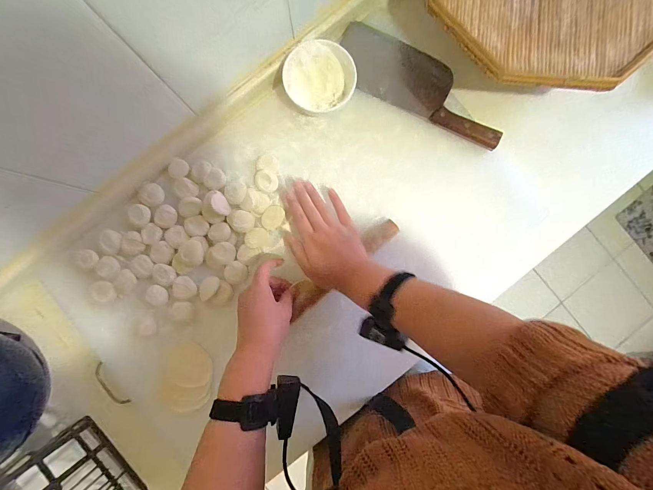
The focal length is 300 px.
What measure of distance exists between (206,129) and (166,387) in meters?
0.441

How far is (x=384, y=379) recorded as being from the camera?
527 mm

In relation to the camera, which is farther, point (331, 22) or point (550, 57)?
point (331, 22)

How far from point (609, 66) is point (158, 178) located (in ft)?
2.355

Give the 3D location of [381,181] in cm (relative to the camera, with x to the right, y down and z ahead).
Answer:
(9.5, -11.0, 51.9)

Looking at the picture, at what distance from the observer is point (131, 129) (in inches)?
22.31

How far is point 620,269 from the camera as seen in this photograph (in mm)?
1292

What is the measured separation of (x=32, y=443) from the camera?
515 mm

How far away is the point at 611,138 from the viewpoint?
0.543 meters

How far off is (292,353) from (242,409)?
6.35 inches

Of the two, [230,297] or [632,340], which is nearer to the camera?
[230,297]

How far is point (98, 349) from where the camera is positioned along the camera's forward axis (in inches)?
20.41

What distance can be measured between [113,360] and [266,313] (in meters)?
0.313

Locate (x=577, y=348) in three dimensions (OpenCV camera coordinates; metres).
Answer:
(0.203, 0.083, 0.242)

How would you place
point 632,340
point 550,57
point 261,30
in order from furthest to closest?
point 632,340, point 261,30, point 550,57

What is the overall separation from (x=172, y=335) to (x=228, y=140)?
1.125 feet

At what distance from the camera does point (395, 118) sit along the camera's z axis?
0.511 metres

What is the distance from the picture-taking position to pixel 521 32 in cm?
43.6

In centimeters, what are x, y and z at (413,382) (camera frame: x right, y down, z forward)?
(15.9, 25.3, 55.0)

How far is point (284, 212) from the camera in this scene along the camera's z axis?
0.519 m

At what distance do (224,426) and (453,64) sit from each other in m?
0.637

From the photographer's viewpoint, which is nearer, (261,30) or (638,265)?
(261,30)

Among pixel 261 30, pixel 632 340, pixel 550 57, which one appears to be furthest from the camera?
pixel 632 340
